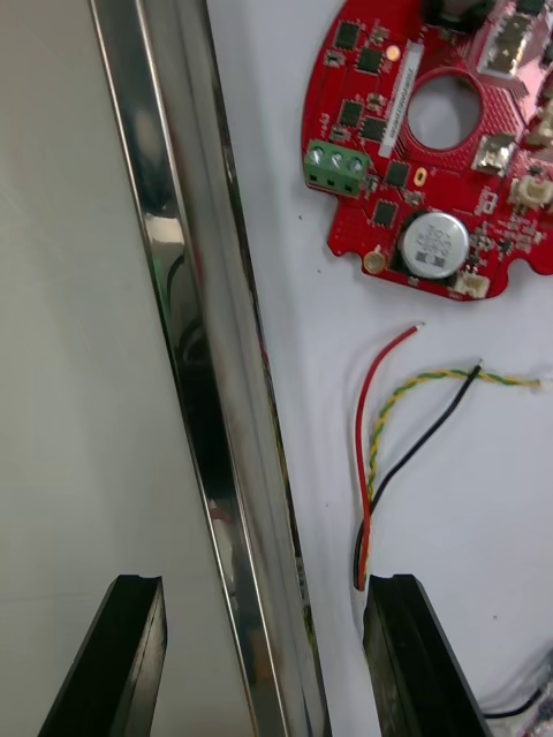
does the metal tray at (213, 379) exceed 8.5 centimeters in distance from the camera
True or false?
True

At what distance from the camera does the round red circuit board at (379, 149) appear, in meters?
0.122 meters

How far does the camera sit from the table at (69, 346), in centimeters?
14.6 centimeters

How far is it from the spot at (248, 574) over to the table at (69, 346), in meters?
0.090 meters

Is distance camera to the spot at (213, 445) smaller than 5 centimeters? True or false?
False

